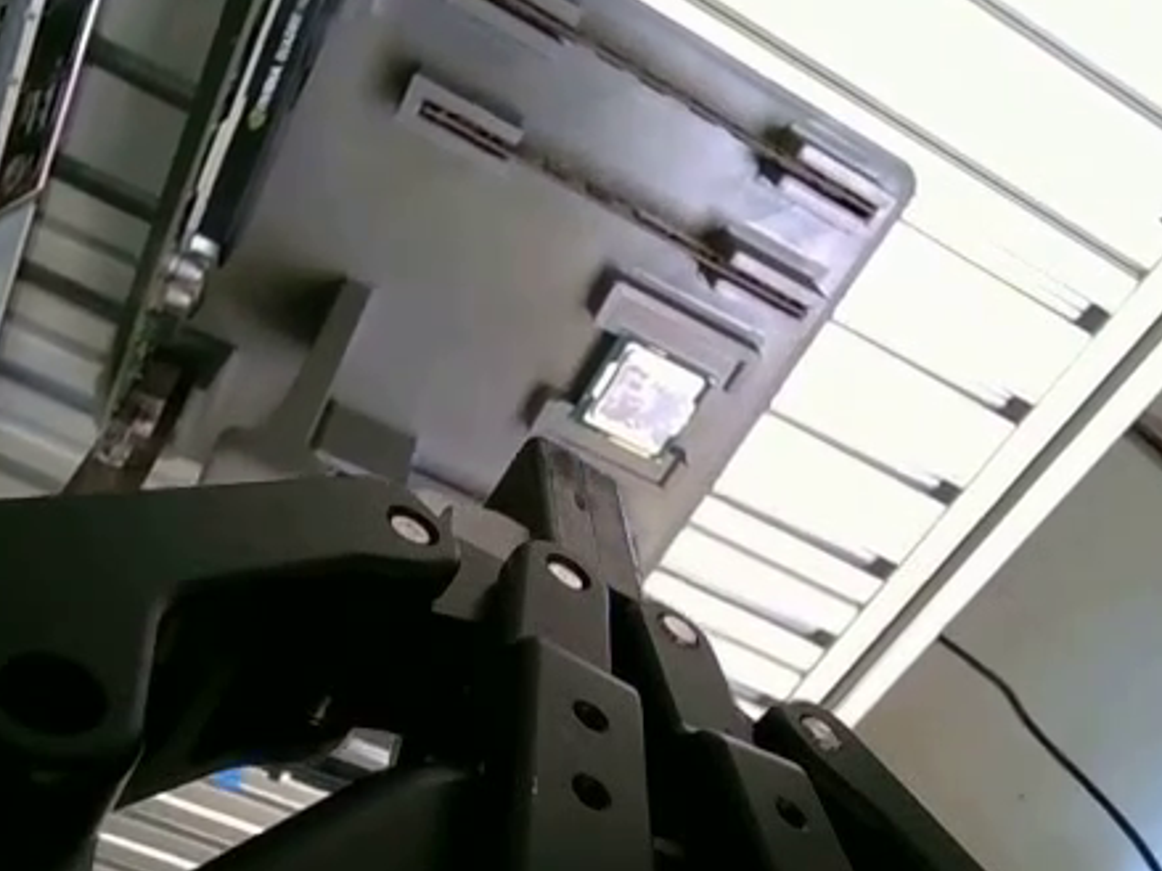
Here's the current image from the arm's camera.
Width of the square silver processor chip greater than 0.81 inches? -> yep
At what distance from the camera does the square silver processor chip appear? -> 14 inches
